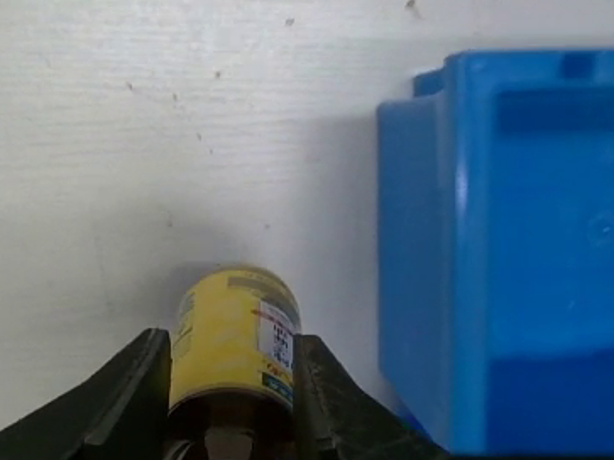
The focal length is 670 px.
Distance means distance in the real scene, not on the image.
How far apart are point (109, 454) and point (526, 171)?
276 millimetres

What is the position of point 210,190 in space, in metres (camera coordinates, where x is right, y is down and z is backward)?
(-0.043, -0.017, -0.292)

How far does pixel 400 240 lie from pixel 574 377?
0.379 feet

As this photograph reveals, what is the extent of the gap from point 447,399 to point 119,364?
0.13 metres

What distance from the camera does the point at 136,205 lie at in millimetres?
286

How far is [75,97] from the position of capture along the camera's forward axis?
0.898 ft

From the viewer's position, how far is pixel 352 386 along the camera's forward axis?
10.5 cm

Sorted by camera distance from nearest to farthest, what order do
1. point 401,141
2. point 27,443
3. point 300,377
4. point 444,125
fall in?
point 27,443 → point 300,377 → point 444,125 → point 401,141

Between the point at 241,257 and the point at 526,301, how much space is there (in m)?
0.14

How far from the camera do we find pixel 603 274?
33.7cm

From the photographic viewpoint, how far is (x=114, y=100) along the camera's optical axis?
277mm

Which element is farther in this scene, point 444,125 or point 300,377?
point 444,125

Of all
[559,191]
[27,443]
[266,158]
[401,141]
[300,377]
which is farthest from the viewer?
[559,191]

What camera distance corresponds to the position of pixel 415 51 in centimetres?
30.1

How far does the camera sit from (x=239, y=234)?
0.30m

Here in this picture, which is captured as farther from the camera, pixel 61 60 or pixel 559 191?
pixel 559 191

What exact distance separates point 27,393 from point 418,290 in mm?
180

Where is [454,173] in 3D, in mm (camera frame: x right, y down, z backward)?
(42, -16, -198)

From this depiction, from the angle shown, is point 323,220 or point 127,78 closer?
point 127,78

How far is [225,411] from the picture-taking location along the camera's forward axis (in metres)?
0.13

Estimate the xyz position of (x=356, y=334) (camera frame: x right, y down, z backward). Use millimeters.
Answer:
(23, 50, -318)

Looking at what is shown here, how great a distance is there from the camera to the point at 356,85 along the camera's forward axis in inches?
11.74

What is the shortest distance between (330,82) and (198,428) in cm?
19.9
